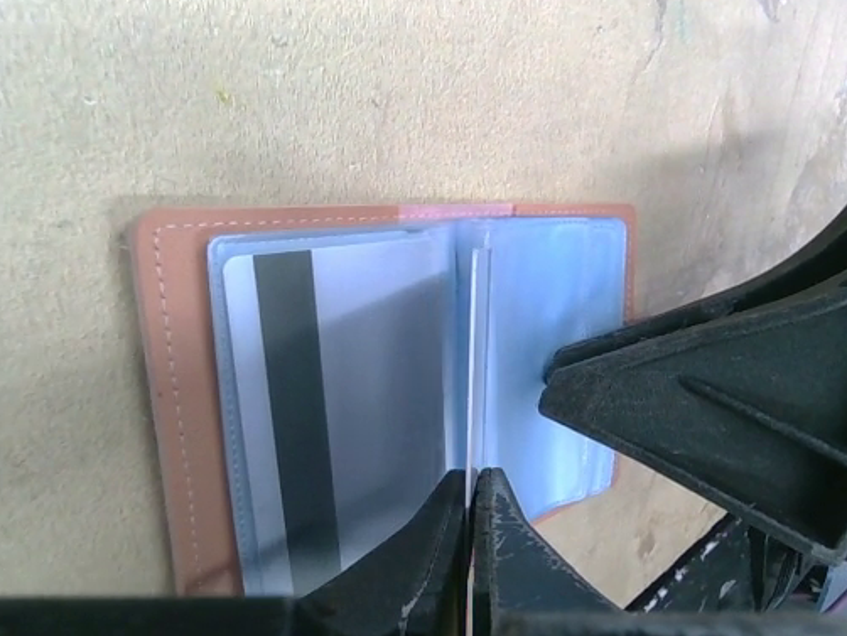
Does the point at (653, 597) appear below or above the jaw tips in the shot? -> below
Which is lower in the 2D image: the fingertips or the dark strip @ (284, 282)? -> the fingertips
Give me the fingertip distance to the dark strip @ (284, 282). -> around 5.9 cm
